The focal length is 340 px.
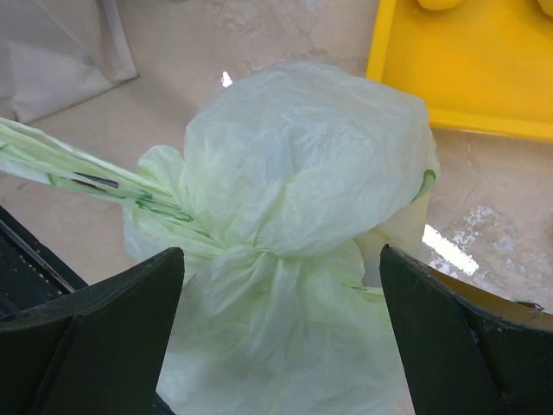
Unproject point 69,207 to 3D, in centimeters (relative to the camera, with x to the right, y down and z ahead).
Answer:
(-21.6, -0.5, 34.1)

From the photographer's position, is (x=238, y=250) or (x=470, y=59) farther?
(x=470, y=59)

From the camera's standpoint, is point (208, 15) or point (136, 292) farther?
point (208, 15)

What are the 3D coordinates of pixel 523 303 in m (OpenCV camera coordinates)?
(0.204, 0.077, 0.286)

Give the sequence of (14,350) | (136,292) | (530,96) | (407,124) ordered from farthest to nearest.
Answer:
1. (530,96)
2. (407,124)
3. (136,292)
4. (14,350)

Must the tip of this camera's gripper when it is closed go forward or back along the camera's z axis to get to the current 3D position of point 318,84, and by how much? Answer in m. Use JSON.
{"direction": "forward", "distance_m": 0.024}

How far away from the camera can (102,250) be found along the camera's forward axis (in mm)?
336

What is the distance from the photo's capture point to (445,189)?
295mm

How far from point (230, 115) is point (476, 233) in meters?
0.241

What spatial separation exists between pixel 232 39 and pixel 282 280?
0.264 metres

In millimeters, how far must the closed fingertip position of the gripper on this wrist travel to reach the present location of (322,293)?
26

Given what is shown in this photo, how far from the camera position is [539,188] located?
28.5 cm

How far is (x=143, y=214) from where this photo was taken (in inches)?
6.09

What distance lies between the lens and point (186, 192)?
153 millimetres

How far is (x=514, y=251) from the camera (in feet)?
0.942

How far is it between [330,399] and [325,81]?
15.6 centimetres

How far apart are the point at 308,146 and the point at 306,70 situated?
0.060 m

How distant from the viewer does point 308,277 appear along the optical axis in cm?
15.2

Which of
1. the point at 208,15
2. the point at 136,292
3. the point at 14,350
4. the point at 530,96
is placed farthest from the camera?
the point at 208,15

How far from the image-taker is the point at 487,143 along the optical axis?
29.0 centimetres

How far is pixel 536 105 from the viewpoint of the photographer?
0.283 m

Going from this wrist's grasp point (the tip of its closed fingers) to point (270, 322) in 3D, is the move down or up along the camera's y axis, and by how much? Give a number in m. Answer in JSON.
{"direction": "down", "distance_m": 0.030}

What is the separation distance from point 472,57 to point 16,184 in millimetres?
455

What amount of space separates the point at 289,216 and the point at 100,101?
29.3 centimetres

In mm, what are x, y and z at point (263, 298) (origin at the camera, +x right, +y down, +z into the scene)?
(-8, 38, 149)

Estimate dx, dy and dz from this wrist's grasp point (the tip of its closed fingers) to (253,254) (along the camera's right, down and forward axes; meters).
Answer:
(-0.011, 0.000, -0.005)

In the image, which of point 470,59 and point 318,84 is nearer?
point 318,84
